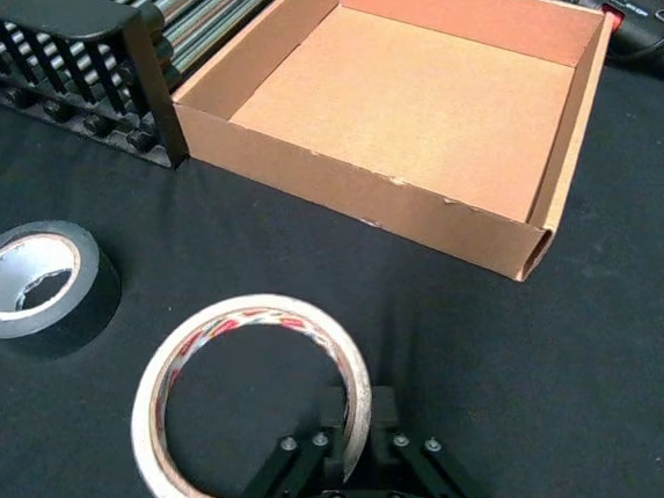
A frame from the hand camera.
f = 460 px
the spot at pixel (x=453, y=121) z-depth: 11.3 inches
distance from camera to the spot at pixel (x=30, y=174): 10.4 inches
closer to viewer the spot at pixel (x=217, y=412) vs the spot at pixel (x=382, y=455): the spot at pixel (x=382, y=455)
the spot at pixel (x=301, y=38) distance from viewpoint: 13.2 inches
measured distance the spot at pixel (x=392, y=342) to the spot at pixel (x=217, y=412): 3.1 inches
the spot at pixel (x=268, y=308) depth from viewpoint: 8.0 inches
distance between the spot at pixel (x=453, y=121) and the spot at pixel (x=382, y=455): 8.4 inches
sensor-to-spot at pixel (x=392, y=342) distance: 7.9 inches
